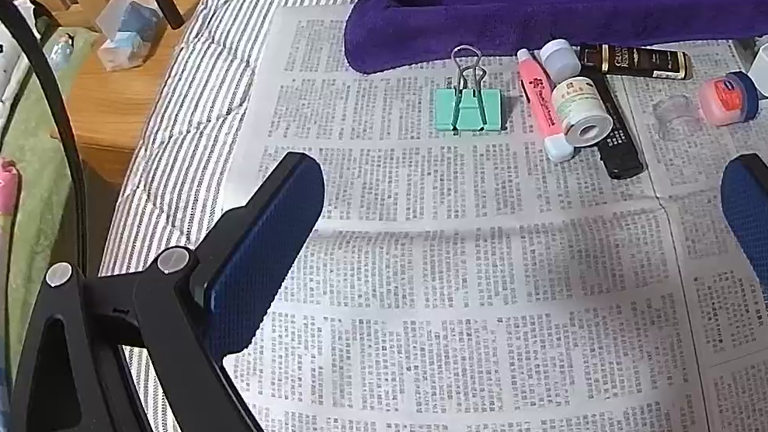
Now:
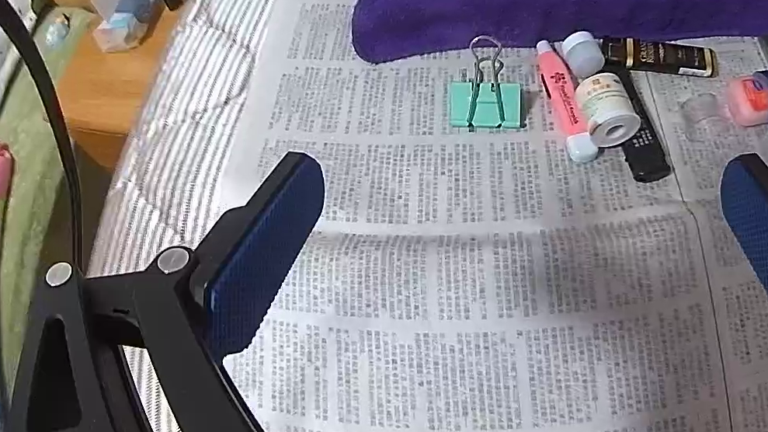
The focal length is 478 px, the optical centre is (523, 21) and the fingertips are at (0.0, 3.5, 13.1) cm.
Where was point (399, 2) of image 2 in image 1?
[387, 16]
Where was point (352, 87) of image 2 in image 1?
[345, 96]
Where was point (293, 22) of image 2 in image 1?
[290, 38]
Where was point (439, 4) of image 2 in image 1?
[424, 17]
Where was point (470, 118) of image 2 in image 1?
[454, 122]
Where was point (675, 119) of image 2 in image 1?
[649, 120]
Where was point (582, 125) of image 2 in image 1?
[558, 126]
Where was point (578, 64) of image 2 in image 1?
[556, 69]
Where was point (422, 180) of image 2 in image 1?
[409, 181]
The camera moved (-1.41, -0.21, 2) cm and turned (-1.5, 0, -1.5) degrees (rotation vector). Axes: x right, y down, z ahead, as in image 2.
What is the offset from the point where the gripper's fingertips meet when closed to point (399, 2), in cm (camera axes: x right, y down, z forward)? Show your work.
Same point in image 1: (387, 16)
Lens distortion: too large to triangulate
Estimated depth ≈ 29.6 cm
Right of the camera = (x − centre x) × depth / focal length = (399 − 523) × 29.6 / 478 = -7.7 cm
Down from the camera = (y − centre y) × depth / focal length = (2 − 21) × 29.6 / 478 = -1.2 cm
Offset = (right, down, depth) − fingertips = (-7.7, -1.2, 29.6) − (0.0, 3.5, 13.1) = (-7.7, -4.7, 16.5) cm
Between the fingers? no
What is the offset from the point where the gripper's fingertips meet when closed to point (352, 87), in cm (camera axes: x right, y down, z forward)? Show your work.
Same point in image 1: (345, 96)
Lens distortion: small
With the camera's turn undone = (345, 96) rotated by (1.5, 0, 1.5) degrees = (344, 79)
Disparity in x = 344 − 352 = -8 px, too small to triangulate
Estimated depth ≈ 29.3 cm
Right of the camera ≈ -11.0 cm
Down from the camera ≈ 4.3 cm
Offset = (right, down, depth) − fingertips = (-11.0, 4.3, 29.3) − (0.0, 3.5, 13.1) = (-11.0, 0.8, 16.2) cm
Between the fingers? no
